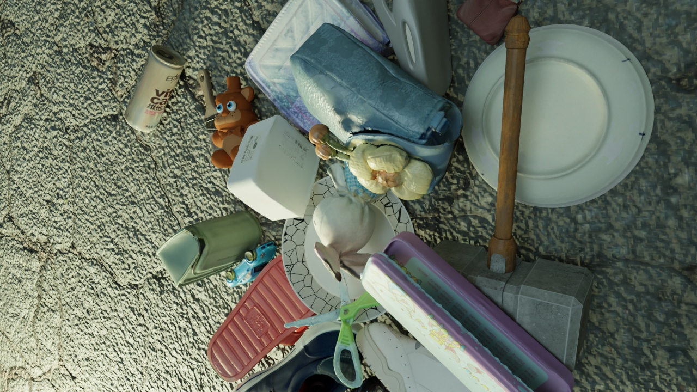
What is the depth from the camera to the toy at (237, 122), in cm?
70.5
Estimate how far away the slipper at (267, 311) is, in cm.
71.8
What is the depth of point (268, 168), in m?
0.600
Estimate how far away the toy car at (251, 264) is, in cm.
73.7
